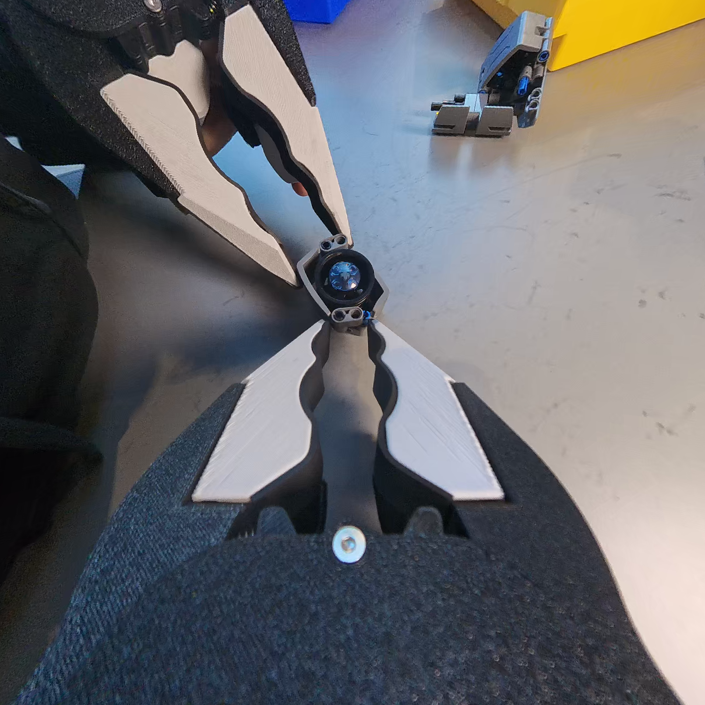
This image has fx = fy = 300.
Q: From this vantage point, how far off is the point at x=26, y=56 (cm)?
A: Approximately 10.1 centimeters
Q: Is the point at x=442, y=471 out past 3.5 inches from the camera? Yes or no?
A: No
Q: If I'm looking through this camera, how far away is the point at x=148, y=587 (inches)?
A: Approximately 1.9 inches
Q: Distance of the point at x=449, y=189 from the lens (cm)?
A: Approximately 20.9 centimeters
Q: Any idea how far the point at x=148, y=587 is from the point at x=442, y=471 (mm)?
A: Approximately 59 millimeters
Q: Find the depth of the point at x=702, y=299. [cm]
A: Approximately 15.9 centimeters
